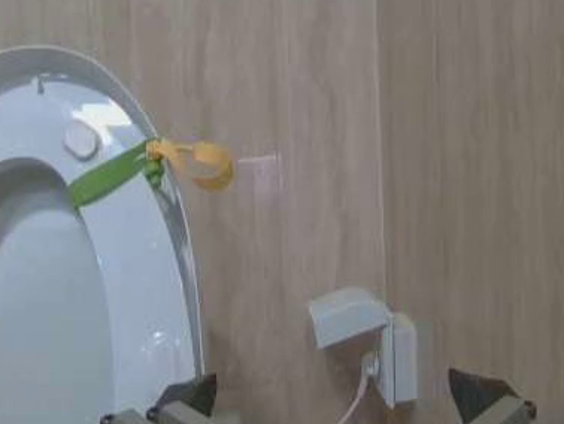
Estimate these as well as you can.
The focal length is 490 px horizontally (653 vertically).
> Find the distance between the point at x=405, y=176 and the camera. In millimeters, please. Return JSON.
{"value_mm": 763}
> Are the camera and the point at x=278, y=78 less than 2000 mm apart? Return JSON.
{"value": true}
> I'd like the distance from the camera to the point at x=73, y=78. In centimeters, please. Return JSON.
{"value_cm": 60.6}
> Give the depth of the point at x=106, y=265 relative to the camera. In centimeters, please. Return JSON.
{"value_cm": 51.9}
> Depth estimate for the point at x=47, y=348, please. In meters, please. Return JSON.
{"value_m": 0.559}
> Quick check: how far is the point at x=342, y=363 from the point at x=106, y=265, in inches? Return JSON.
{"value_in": 19.4}
